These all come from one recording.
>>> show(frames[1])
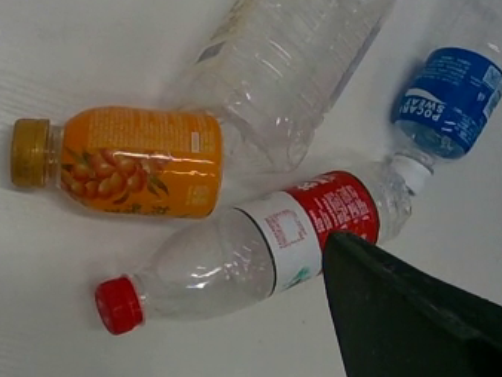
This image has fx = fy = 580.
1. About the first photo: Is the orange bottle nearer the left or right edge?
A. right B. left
B
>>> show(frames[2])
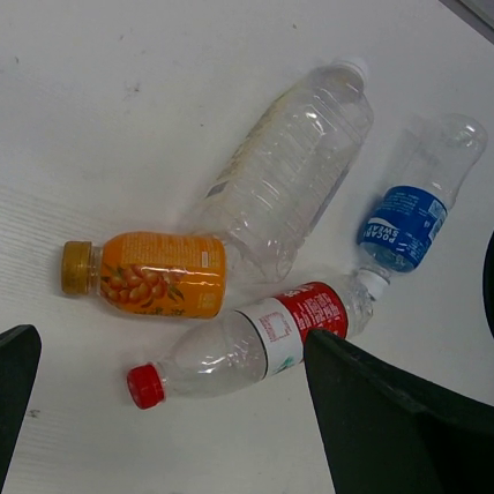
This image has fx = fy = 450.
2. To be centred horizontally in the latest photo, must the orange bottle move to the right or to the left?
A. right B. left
A
